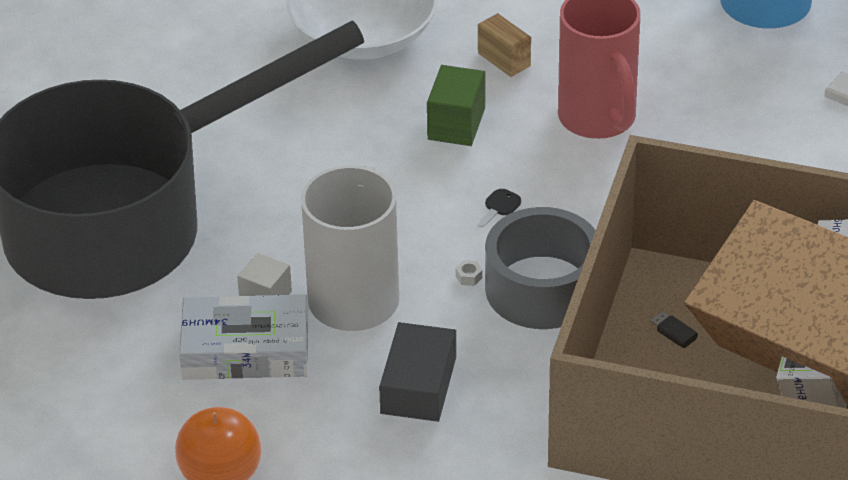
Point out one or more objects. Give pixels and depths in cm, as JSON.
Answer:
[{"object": "block", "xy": [264, 277], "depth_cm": 218.8}, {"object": "bowl", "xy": [372, 17], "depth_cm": 247.4}]

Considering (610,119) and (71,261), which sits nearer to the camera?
(71,261)

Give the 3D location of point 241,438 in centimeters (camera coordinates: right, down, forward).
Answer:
(-13.7, 14.9, 203.0)

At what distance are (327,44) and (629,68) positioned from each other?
0.26 metres

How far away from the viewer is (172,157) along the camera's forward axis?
229.2 centimetres

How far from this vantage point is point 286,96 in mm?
2401

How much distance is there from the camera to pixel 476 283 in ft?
7.29

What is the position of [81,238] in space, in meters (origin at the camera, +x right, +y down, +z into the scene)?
(-0.275, -0.001, 2.169)

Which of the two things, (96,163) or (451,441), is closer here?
(451,441)

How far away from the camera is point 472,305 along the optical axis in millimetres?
2205

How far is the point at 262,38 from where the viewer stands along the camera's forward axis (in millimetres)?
2461

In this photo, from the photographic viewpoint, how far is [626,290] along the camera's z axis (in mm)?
2211

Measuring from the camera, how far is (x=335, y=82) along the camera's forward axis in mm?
2414

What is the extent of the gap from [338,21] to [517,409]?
50.7 centimetres

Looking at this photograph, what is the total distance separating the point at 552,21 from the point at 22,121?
0.51 metres

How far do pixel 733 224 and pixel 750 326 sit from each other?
186 mm

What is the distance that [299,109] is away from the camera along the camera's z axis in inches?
94.02

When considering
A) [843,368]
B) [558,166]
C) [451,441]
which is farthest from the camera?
[558,166]
